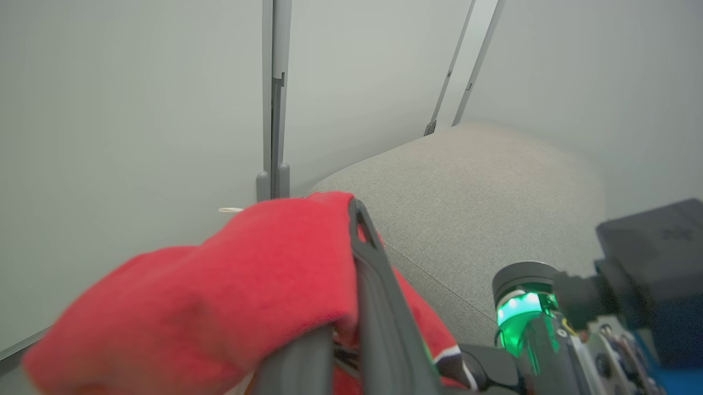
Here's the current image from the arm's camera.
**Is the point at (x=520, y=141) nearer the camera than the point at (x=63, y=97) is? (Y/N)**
N.

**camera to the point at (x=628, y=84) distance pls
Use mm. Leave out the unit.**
924

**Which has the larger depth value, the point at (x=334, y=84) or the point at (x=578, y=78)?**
point at (x=578, y=78)

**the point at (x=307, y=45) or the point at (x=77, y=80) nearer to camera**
point at (x=77, y=80)

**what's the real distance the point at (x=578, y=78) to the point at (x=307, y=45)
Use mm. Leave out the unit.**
1070

